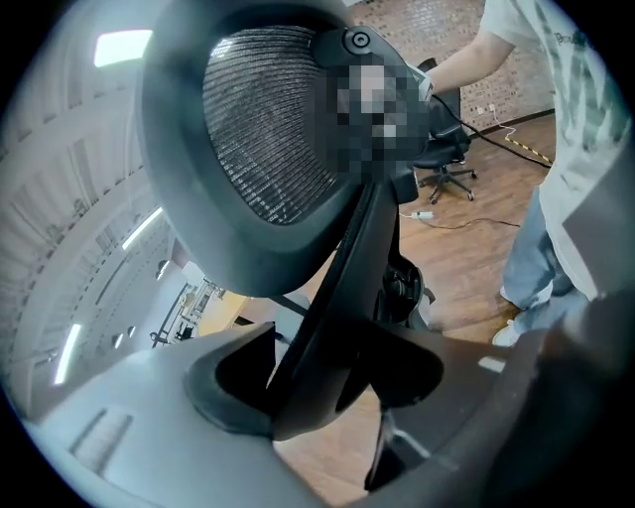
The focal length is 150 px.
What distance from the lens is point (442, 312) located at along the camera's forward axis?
0.775m

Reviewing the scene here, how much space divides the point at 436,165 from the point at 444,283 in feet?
3.277

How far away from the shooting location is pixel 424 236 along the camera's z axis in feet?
3.873

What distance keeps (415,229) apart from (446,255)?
422mm

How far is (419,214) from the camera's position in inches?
51.08

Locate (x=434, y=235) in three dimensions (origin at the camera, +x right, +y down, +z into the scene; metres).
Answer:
(1.020, -0.133, 1.113)

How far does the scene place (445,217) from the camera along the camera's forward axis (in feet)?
3.640

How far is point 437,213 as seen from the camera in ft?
3.934

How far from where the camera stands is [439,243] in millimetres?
1043

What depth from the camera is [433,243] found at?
1.083 metres

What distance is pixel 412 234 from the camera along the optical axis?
1285 millimetres

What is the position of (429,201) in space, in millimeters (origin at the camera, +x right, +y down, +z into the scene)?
(1191, -523, 1338)

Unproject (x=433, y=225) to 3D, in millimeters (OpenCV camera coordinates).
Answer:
(1062, -231, 1166)

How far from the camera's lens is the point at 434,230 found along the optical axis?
1.137 meters
